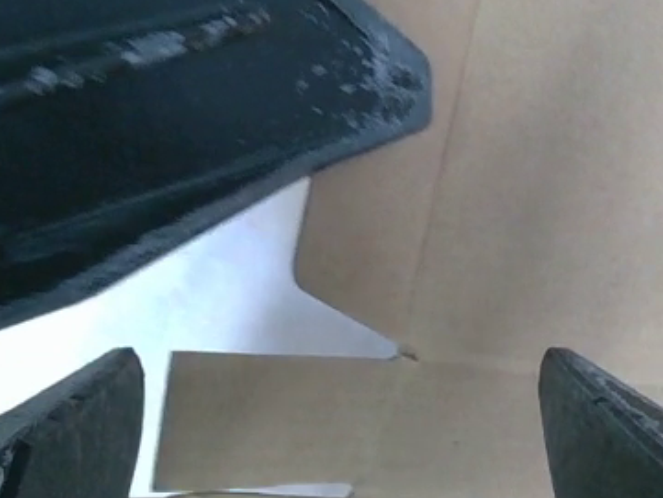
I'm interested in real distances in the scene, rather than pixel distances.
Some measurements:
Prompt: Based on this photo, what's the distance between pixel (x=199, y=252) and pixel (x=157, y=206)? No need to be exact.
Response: Just about 14 centimetres.

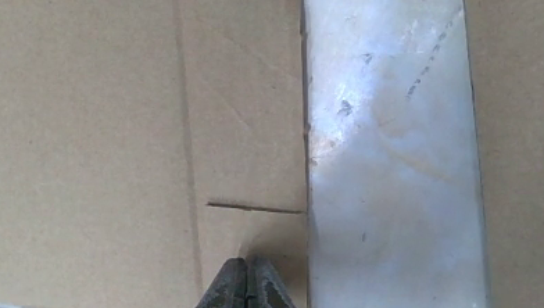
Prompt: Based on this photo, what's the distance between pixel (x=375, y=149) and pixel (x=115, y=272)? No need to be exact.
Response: Just about 8 centimetres.

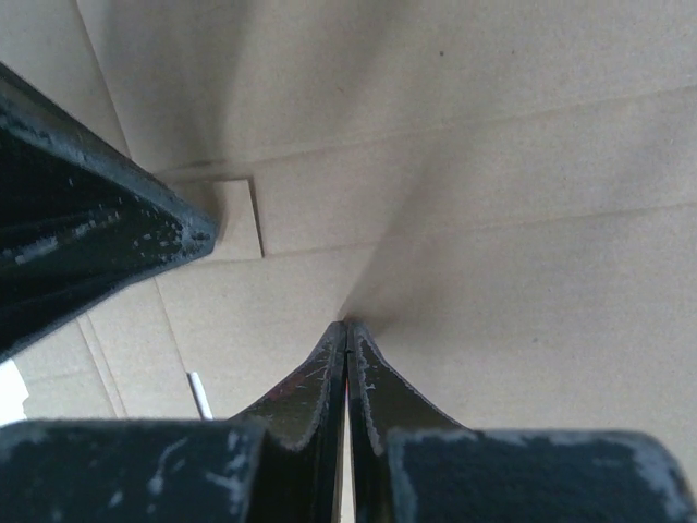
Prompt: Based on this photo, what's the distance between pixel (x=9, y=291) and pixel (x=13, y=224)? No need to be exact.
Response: Just about 2 centimetres.

